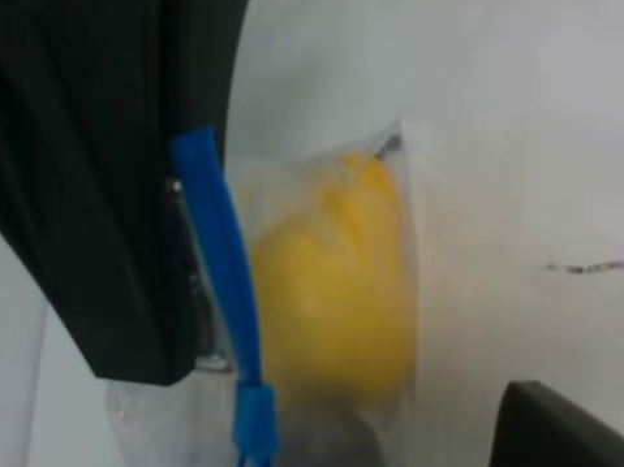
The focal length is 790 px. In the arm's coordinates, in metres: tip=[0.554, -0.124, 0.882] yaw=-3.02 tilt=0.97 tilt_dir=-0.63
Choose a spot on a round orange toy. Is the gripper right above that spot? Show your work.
Round orange toy: at (335, 303)
Where the gripper would land: (236, 441)
Error right in the picture: about -0.039 m (as if seen from straight overhead; perspective puts the point's pixel right of the landing spot)
Error up in the picture: about 0.032 m
Picture right, in the arm's axes = (cos(yaw), sin(yaw)) = (cos(-3.02), sin(-3.02)) = (-0.993, -0.121)
Picture up, in the arm's axes = (-sin(yaw), cos(yaw)) = (0.121, -0.993)
Move = error right * picture right + error up * picture up = -0.039 * (-0.993, -0.121) + 0.032 * (0.121, -0.993) = (0.043, -0.027) m
New position = tip + move = (0.554, -0.124) + (0.043, -0.027) = (0.597, -0.151) m
Distance to move = sqrt(0.043^2 + (-0.027)^2) = 0.051 m
Lined up (within 0.02 m)? 0.051 >= 0.02, so no
